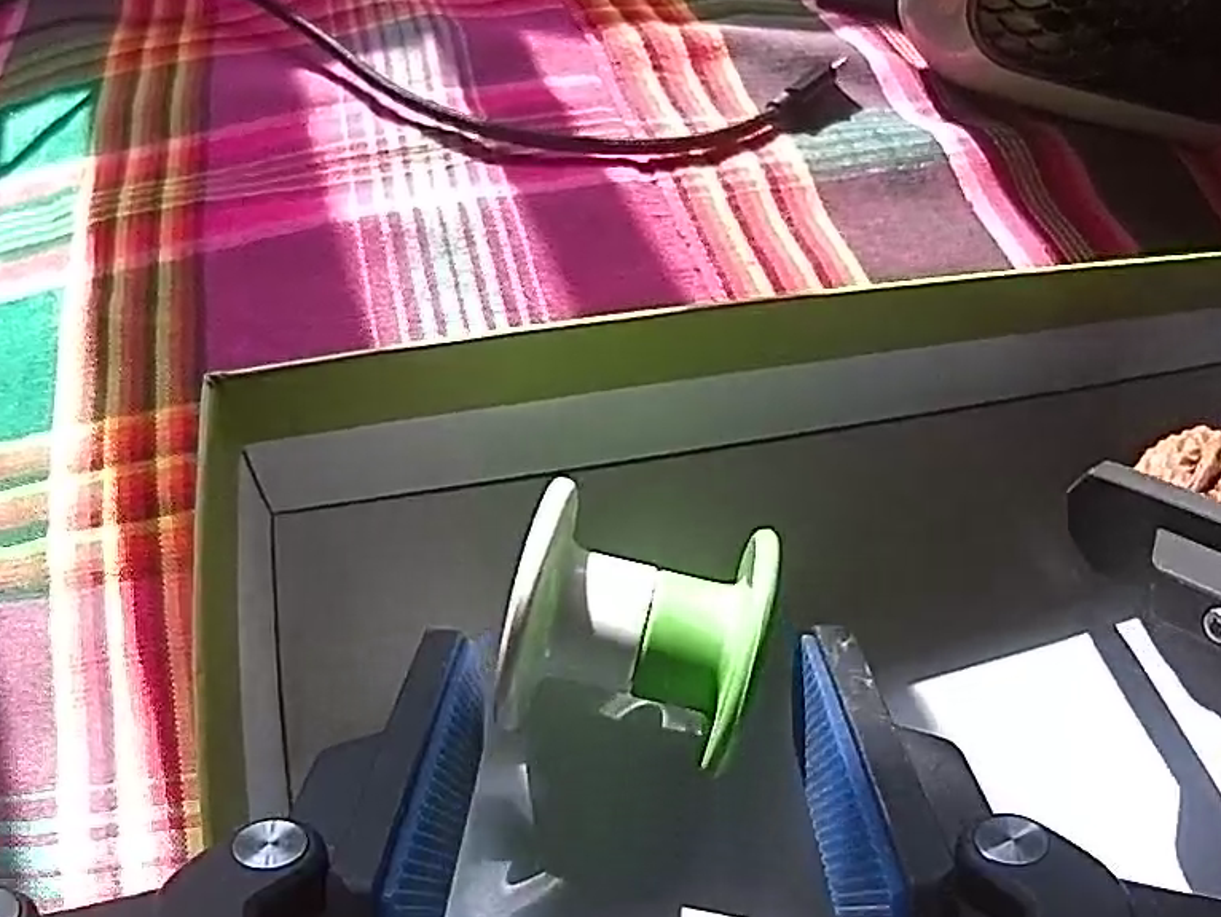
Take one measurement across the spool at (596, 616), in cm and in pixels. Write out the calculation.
True span ≈ 2.9 cm
Edges: (510, 595), (758, 657)
Apparent span = √((758 − 510)² + (657 − 595)²) = 256 px
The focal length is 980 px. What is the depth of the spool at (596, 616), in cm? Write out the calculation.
Distance = focal length × true span ÷ apparent span = 980 × 2.9 ÷ 256 = 11.1 cm
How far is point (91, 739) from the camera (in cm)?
12.5
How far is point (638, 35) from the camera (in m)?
0.239
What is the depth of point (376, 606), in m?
0.142
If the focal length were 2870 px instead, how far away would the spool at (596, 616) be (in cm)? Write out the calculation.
Distance = focal length × true span ÷ apparent span = 2870 × 2.9 ÷ 256 = 32.5 cm
